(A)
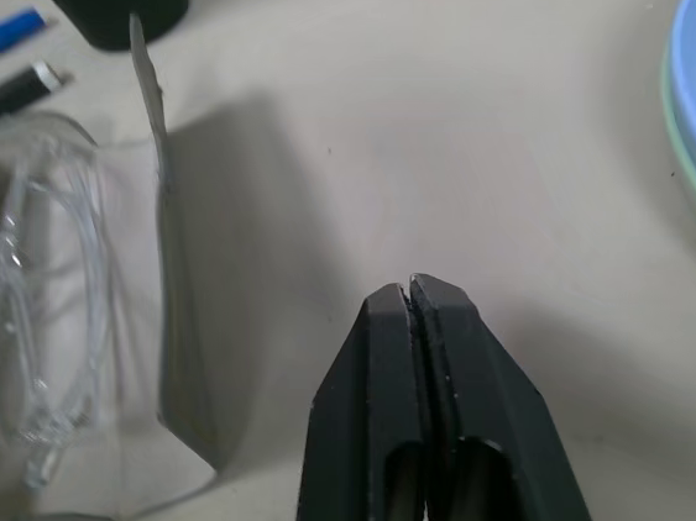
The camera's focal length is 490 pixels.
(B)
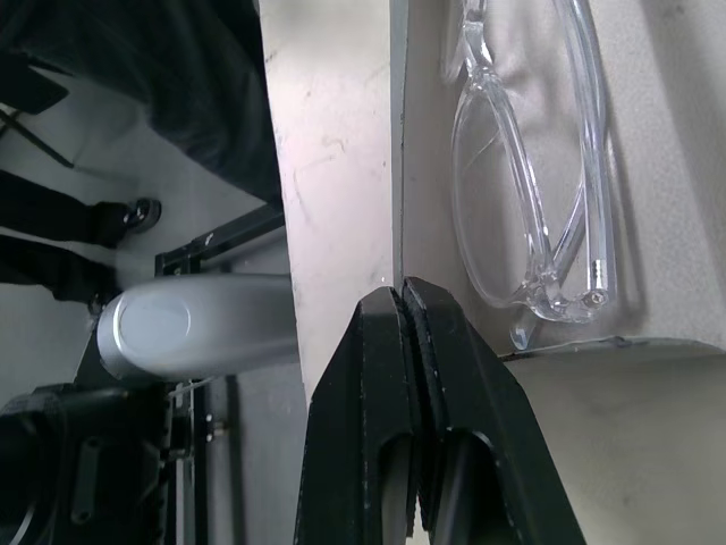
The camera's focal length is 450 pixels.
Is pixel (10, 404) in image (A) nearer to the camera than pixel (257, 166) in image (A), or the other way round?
Pixel (10, 404) in image (A).
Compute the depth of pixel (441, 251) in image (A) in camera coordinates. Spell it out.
Fifteen centimetres.
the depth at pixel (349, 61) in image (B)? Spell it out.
Eighteen centimetres.
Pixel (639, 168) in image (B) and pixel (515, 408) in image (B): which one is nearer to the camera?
Pixel (515, 408) in image (B).
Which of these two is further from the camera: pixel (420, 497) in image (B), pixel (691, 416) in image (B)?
Pixel (691, 416) in image (B).
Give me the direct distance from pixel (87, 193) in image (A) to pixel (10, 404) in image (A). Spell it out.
Eight centimetres.
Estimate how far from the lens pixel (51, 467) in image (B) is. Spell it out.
Twenty-four centimetres.
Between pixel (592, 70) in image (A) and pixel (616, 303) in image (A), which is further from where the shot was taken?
Pixel (592, 70) in image (A).
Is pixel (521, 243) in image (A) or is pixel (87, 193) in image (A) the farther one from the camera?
Pixel (87, 193) in image (A).
